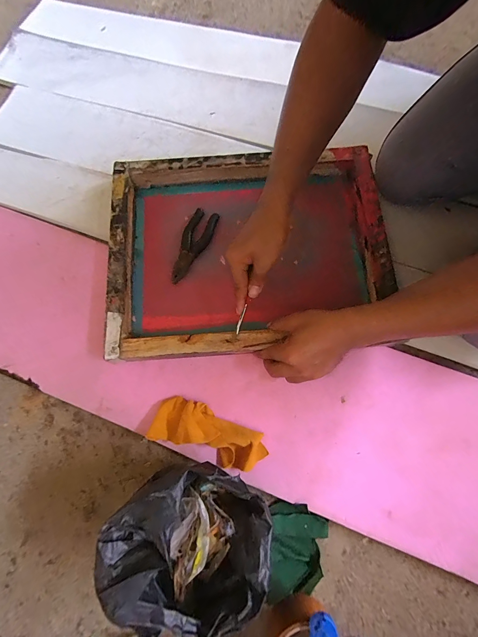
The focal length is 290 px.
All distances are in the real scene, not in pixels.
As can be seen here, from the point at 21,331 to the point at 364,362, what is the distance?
0.573 m

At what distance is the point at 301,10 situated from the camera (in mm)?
681

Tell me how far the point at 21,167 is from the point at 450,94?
743 millimetres

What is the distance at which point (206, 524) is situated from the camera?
1.148ft

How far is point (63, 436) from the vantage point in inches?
18.27

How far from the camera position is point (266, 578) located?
310 millimetres

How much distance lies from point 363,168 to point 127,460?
630 mm

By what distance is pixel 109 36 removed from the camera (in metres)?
0.640

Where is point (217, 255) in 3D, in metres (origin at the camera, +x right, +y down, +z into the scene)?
(-0.038, -0.112, 0.525)

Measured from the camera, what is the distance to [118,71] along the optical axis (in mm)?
615

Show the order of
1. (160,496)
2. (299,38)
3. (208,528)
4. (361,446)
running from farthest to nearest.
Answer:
(299,38)
(361,446)
(208,528)
(160,496)

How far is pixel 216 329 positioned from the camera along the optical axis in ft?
1.600

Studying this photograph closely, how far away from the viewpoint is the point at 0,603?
0.404m

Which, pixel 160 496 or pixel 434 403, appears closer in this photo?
pixel 160 496

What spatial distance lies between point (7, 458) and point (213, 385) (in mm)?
340

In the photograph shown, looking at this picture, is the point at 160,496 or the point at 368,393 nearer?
the point at 160,496

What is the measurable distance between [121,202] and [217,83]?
34.6 cm

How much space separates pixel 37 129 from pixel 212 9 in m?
0.497

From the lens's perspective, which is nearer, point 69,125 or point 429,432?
point 429,432

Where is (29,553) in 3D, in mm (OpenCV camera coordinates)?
(-301, 338, 423)

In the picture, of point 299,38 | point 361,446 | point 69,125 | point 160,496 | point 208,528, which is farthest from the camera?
point 299,38

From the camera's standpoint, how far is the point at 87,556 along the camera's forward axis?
423 millimetres

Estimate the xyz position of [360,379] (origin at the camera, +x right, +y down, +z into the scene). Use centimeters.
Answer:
(19.4, 9.8, 46.7)
